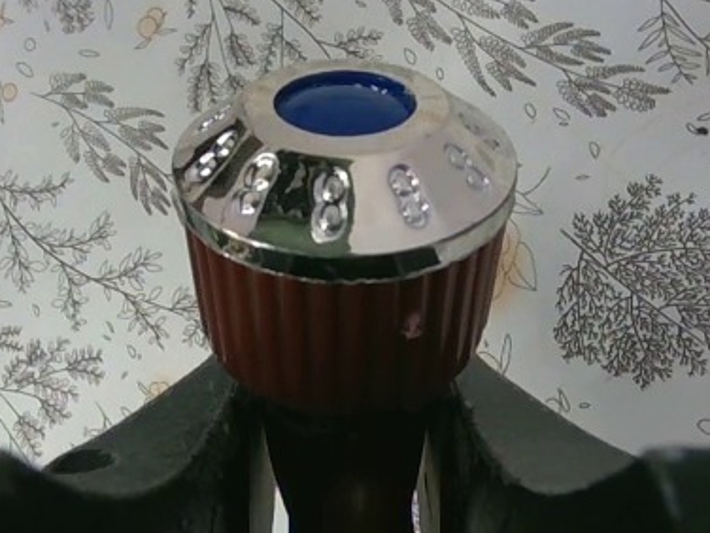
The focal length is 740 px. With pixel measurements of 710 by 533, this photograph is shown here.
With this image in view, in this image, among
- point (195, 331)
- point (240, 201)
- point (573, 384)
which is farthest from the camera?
point (195, 331)

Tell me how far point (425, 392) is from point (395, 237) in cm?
2.5

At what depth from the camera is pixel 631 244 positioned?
0.752 feet

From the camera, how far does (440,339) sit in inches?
3.18

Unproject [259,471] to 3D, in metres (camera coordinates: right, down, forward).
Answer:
(-0.013, 0.028, 0.103)

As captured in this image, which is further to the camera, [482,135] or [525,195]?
[525,195]

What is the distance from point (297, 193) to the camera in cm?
7.1

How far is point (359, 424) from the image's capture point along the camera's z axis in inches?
3.50

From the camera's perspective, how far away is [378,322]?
0.074 metres

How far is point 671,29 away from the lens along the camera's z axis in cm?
23.1

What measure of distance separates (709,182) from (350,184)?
188 mm

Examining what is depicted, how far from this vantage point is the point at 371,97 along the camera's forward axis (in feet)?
0.279

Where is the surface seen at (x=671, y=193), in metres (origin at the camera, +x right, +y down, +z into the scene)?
(0.098, -0.023, 0.227)

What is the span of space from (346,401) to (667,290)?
17.3cm

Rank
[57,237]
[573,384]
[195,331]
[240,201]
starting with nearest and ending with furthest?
[240,201], [573,384], [195,331], [57,237]

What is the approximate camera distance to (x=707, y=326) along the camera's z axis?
22.0 cm

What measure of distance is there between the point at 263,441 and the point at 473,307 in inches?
1.58

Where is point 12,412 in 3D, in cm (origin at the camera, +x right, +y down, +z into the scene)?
(-13.9, 5.9, 30.1)

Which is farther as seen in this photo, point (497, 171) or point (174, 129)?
point (174, 129)

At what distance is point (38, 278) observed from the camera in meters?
0.304

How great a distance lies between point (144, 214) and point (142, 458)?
225 millimetres

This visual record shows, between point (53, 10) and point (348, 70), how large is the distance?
0.276 metres

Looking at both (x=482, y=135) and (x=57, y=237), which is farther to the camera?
(x=57, y=237)
